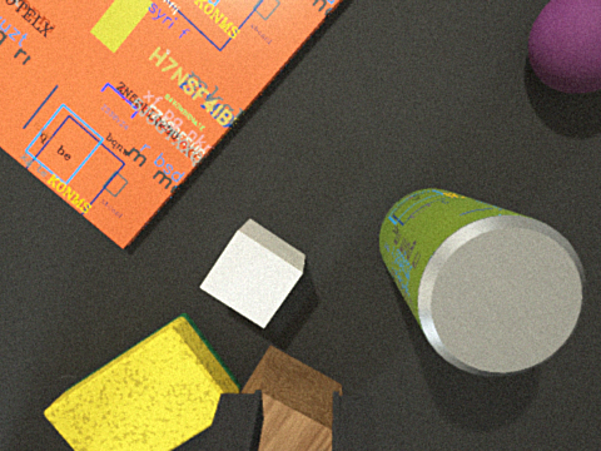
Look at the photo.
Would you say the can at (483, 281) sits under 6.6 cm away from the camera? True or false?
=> false
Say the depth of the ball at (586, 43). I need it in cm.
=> 20.8 cm
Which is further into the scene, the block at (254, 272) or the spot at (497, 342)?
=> the block at (254, 272)
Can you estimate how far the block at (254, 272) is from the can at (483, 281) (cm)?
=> 12.9 cm
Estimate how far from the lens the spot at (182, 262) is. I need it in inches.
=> 11.5 in
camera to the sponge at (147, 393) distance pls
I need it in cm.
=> 27.7 cm
